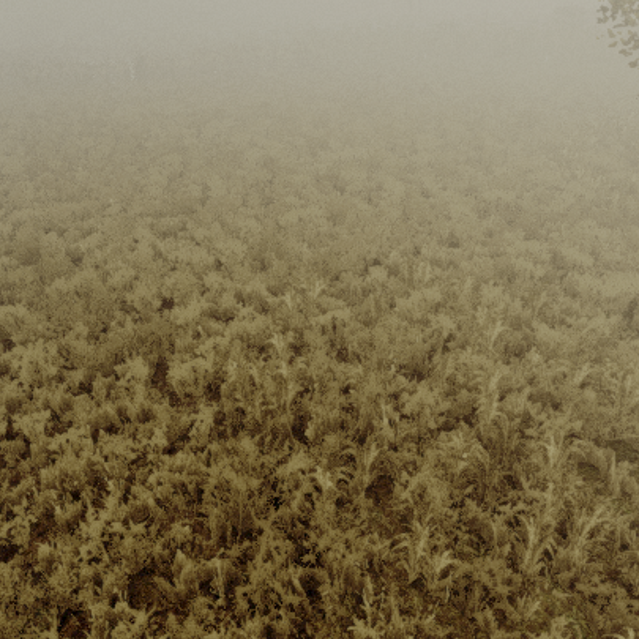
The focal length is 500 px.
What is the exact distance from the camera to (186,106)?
67.4ft

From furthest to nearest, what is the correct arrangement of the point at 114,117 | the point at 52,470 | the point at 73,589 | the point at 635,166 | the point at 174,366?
the point at 114,117 → the point at 635,166 → the point at 174,366 → the point at 52,470 → the point at 73,589

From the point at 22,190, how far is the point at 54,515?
34.0 feet

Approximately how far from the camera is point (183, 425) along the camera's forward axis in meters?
6.01

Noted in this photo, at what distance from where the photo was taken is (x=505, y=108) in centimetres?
1870

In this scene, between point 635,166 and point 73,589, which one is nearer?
point 73,589

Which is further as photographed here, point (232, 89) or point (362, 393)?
point (232, 89)

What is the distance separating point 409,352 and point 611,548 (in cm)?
265

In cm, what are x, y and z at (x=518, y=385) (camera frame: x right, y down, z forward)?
(236, 74, 663)

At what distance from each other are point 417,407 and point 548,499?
5.23 feet

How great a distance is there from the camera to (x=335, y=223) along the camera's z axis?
11.4m

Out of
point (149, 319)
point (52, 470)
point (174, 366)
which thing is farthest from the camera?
point (149, 319)

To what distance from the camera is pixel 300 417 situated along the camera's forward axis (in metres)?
6.59

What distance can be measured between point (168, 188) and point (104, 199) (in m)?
1.65

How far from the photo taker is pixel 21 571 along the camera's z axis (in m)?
4.80

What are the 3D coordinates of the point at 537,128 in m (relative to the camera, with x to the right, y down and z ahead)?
(6.75, -6.05, 16.03)

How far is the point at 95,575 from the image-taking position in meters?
4.67

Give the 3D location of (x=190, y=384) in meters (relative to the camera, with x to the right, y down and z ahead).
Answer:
(-1.70, 0.81, 6.59)

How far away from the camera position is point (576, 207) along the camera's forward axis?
10.4 metres

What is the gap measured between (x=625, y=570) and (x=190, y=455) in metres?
4.06

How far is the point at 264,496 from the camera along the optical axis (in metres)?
5.34

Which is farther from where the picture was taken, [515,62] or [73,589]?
[515,62]
